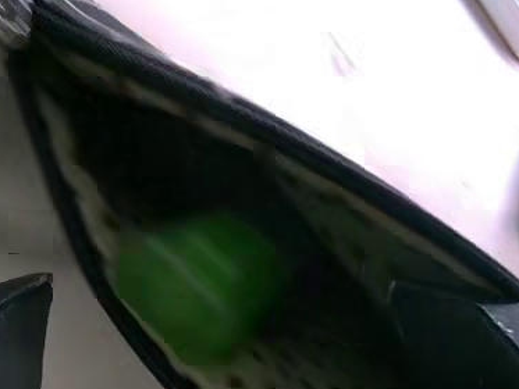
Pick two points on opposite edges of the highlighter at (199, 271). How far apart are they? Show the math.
Physical span ≈ 3.2 cm
Edge pixels: (149, 325), (245, 223)
Span in the image = sqrt((245 - 149)^2 + (325 - 223)^2) = 140 px
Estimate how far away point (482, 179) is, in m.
0.33
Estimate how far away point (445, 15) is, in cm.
43.1
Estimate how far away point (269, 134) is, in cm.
9.4
